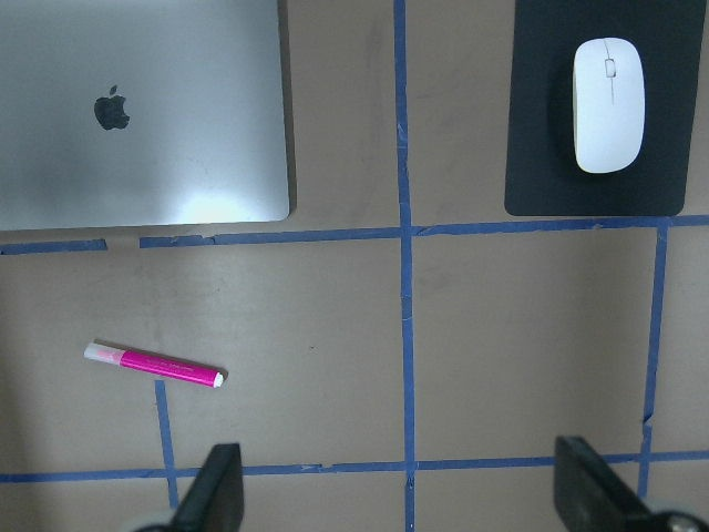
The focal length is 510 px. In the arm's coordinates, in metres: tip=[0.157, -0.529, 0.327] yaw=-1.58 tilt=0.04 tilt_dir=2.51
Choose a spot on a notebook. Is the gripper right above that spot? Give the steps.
Notebook: pixel (139, 112)
Spot straight below the gripper: (378, 283)
Error right in the picture ≈ -0.210 m
Error up in the picture ≈ 0.160 m
Picture right, in the arm's axes = (cos(yaw), sin(yaw)) = (cos(-1.58), sin(-1.58)) = (-0.009, -1.000)
Picture up, in the arm's axes = (-sin(yaw), cos(yaw)) = (1.000, -0.009)
Move = error right × picture right + error up × picture up = -0.210 × (-0.009, -1.000) + 0.160 × (1.000, -0.009) = (0.162, 0.209) m
New position = tip + move = (0.157, -0.529) + (0.162, 0.209) = (0.319, -0.320) m
Length of the move = √(0.162² + 0.209²) = 0.264 m
Lined up (within 0.02 m)? 0.264 ≥ 0.02, so no
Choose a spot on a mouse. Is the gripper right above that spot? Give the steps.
Mouse: pixel (608, 104)
Spot straight below the gripper: (378, 283)
Error right in the picture ≈ 0.198 m
Error up in the picture ≈ 0.156 m
Picture right, in the arm's axes = (cos(yaw), sin(yaw)) = (cos(-1.58), sin(-1.58)) = (-0.009, -1.000)
Picture up, in the arm's axes = (-sin(yaw), cos(yaw)) = (1.000, -0.009)
Move = error right × picture right + error up × picture up = 0.198 × (-0.009, -1.000) + 0.156 × (1.000, -0.009) = (0.154, -0.199) m
New position = tip + move = (0.157, -0.529) + (0.154, -0.199) = (0.311, -0.728) m
Length of the move = √(0.154² + (-0.199)²) = 0.252 m
Lined up (within 0.02 m)? 0.252 ≥ 0.02, so no
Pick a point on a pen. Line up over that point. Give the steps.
Pen: pixel (155, 362)
Spot straight below the gripper: (378, 283)
Error right in the picture ≈ -0.217 m
Error up in the picture ≈ -0.074 m
Picture right, in the arm's axes = (cos(yaw), sin(yaw)) = (cos(-1.58), sin(-1.58)) = (-0.009, -1.000)
Picture up, in the arm's axes = (-sin(yaw), cos(yaw)) = (1.000, -0.009)
Move = error right × picture right + error up × picture up = -0.217 × (-0.009, -1.000) + (-0.074) × (1.000, -0.009) = (-0.072, 0.218) m
New position = tip + move = (0.157, -0.529) + (-0.072, 0.218) = (0.085, -0.311) m
Length of the move = √((-0.072)² + 0.218²) = 0.230 m
Lined up before the move (within 0.02 m)? 0.230 ≥ 0.02, so no
